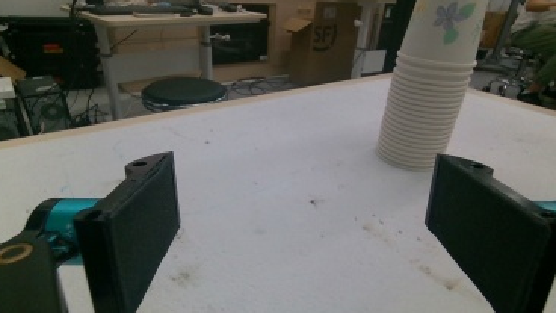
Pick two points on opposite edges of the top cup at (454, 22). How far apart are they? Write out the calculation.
Real size ~ 5.9 cm
Endpoints: (413, 13), (481, 28)
Size in pixels = sqrt((481 - 413)**2 + (28 - 13)**2) = 70 px
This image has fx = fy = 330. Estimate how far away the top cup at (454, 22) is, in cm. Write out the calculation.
Distance from the camera = focal length * real size / size in pixels = 330 * 5.9 / 70 = 27.8 cm
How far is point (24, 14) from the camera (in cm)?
211.3
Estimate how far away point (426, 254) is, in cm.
24.0
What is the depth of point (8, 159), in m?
0.33
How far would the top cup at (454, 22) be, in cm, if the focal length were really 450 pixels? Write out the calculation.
Distance from the camera = focal length * real size / size in pixels = 450 * 5.9 / 70 = 37.9 cm
